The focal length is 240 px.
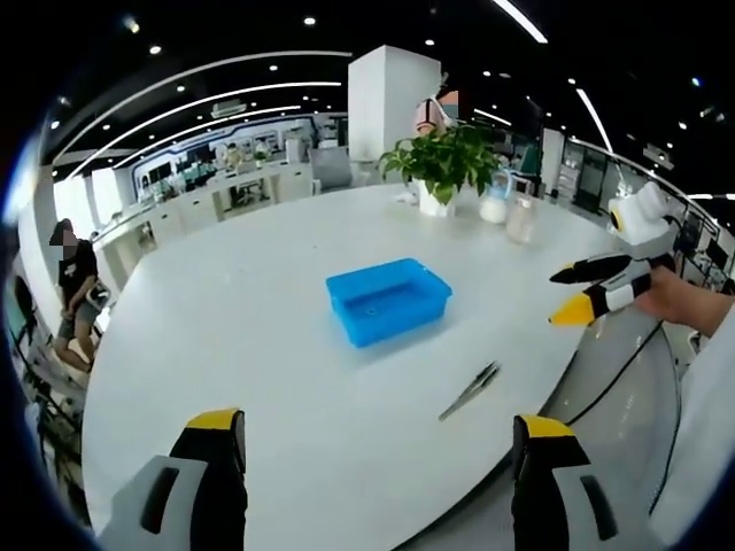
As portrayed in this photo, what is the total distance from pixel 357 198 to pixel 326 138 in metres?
4.95

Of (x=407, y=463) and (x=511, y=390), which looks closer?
(x=407, y=463)

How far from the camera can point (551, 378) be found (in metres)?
0.28

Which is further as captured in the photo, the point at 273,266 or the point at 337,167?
the point at 337,167

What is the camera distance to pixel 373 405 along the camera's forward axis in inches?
10.64

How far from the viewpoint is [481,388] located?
0.932 ft

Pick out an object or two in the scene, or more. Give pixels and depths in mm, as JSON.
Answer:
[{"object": "blue container", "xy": [387, 300], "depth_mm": 424}]

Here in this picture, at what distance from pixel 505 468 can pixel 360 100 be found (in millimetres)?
3770

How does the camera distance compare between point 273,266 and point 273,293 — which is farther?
point 273,266

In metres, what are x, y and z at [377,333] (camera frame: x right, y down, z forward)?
(-0.007, 0.048, 0.336)

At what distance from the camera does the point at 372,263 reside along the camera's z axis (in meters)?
0.54

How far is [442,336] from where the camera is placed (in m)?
0.36

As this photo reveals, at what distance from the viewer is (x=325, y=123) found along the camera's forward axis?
14.486 feet

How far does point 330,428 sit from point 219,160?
210.68 inches

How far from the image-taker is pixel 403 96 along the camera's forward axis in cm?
235.5

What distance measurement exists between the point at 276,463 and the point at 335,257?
448 millimetres

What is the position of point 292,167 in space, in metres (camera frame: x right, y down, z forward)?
(-0.977, -1.428, 2.227)

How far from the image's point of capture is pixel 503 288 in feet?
1.52
